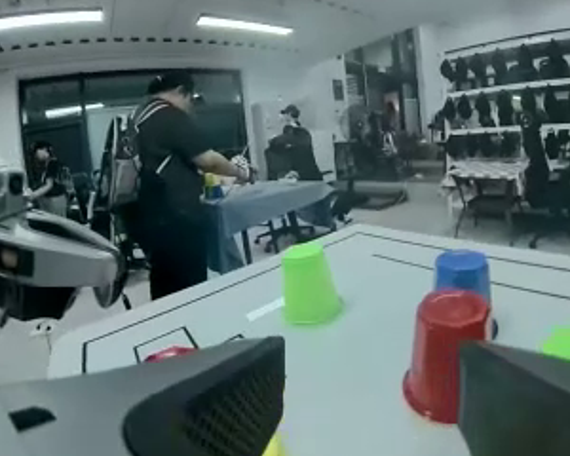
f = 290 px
In this photo, of the spot at pixel (152, 318) and the spot at pixel (265, 0), the more distant one is the spot at pixel (265, 0).
Of the spot at pixel (546, 97) and the spot at pixel (139, 92), the camera is farther from the spot at pixel (139, 92).
A straight line from the spot at pixel (253, 156) to the spot at pixel (546, 97) would be 4.64 m long.
The actual distance between the spot at pixel (152, 318) and the spot at pixel (139, 92) is close to 5.05 m.
